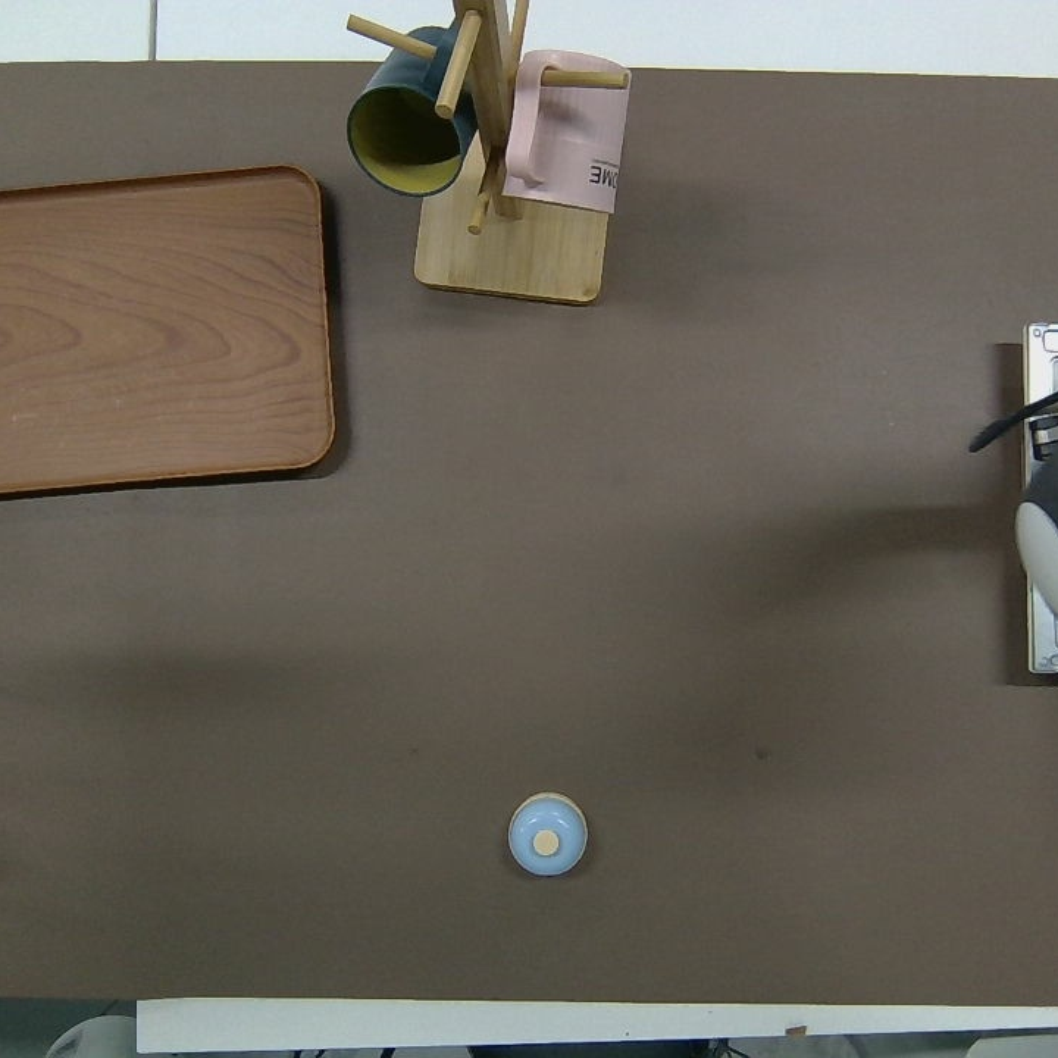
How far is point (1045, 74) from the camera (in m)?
0.885
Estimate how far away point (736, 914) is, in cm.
82.2
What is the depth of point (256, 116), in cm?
88.2
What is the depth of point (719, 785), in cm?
83.8
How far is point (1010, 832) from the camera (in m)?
0.836
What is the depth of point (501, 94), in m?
0.665
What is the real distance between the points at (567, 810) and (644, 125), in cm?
58.9
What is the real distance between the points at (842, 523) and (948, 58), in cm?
42.5
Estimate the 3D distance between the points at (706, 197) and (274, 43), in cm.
40.4
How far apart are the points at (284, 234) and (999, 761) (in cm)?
75.6
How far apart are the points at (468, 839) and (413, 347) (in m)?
0.419
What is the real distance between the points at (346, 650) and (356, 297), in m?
0.304
